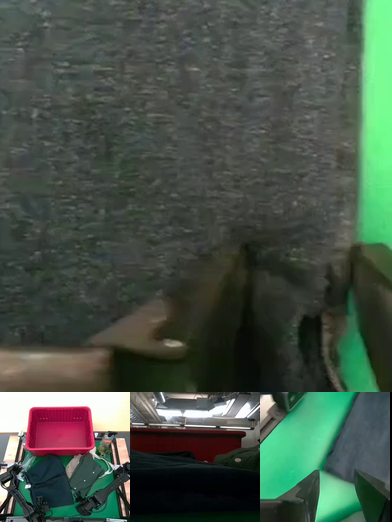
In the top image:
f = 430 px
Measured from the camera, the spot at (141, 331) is 6.4 cm away.
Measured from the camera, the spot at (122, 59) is 10.2 cm away.
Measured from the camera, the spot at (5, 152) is 10.6 cm away.
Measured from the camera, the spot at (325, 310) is 9.7 cm away.
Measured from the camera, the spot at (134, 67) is 10.2 cm away.
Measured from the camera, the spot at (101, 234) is 10.4 cm away.
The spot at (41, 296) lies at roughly 10.6 cm from the camera.
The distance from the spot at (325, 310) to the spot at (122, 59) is 7.6 cm.
